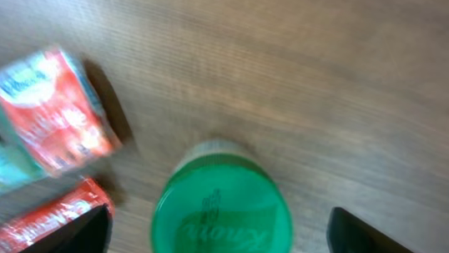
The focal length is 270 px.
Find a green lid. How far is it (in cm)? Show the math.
Pixel: (223, 226)
Endpoints: (157, 206), (286, 206)
Apparent size = 286 − 157 = 129 px
Actual size ≈ 5.6 cm
Depth = focal length × actual size ÷ apparent size = 270 × 5.6 ÷ 129 = 11.7 cm
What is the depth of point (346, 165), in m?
0.207
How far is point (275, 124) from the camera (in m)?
0.204
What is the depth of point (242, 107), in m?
0.203
